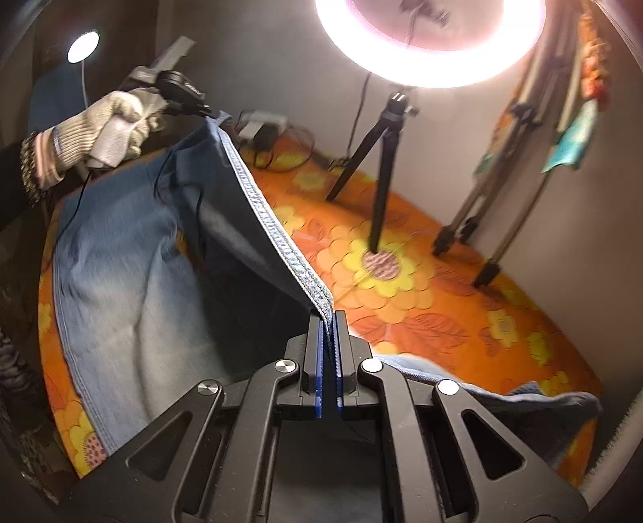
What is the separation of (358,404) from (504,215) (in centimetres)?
43.7

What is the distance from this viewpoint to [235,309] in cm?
23.2

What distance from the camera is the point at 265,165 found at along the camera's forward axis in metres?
0.465

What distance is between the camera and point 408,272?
0.336 m

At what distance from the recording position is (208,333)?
0.699 feet

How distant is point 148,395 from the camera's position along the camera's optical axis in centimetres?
15.0

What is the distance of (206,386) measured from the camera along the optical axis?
63mm

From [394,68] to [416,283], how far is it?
0.268 meters

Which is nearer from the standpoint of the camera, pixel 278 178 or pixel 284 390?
pixel 284 390

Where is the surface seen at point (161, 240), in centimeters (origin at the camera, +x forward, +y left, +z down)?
(26.4, 20.4, -2.2)

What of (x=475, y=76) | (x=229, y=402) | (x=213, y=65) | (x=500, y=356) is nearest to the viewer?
(x=229, y=402)

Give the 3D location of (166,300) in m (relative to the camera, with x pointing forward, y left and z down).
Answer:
(0.217, 0.163, 0.045)

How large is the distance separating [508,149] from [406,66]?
0.183 m

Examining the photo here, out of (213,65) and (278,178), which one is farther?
(213,65)

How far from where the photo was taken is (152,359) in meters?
0.175

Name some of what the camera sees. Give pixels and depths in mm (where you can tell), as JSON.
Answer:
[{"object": "orange flowered cloth", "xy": [422, 314], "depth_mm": 291}, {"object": "black tripod", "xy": [383, 181], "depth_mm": 297}, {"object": "ring light", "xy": [430, 44]}]

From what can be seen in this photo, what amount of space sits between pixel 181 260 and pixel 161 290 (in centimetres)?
4.9

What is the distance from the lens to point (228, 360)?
20.0 centimetres
